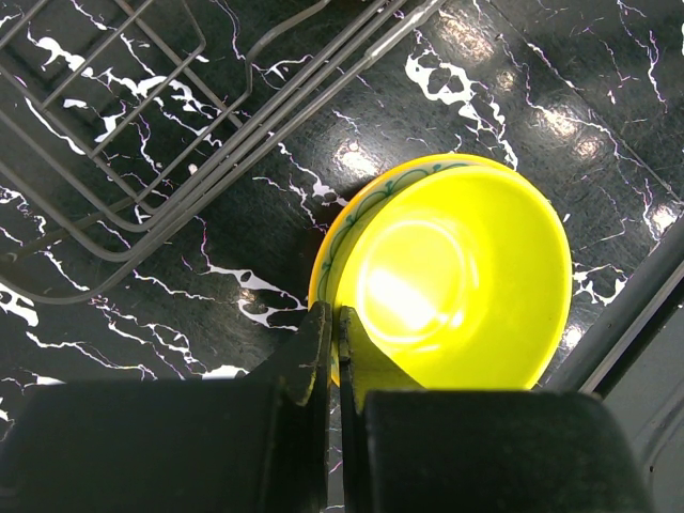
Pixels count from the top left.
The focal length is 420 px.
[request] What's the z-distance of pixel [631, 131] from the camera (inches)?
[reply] 10.2 inches.
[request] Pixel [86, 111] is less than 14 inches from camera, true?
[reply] Yes.
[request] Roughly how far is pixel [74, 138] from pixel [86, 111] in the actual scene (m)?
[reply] 0.015 meters.
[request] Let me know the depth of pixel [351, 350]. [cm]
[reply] 9.9 centimeters.
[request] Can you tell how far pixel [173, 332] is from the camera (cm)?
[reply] 24.0 centimeters.
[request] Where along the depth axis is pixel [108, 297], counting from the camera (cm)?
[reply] 23.2 centimeters.
